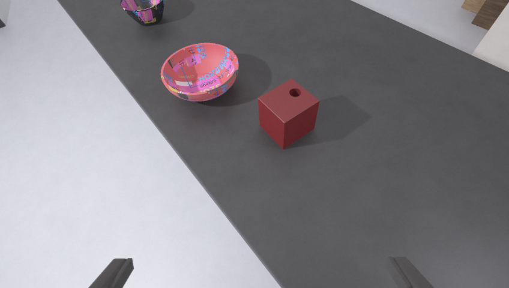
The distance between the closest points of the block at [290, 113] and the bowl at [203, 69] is 9 centimeters.
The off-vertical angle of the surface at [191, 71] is 53°.
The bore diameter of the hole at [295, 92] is 2 centimeters.
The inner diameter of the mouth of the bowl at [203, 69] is 15 centimeters.
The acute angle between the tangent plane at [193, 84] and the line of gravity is 90°.
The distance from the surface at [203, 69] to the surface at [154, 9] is 24 centimeters.
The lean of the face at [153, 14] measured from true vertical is 23°.
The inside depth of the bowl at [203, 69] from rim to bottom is 5 centimeters.
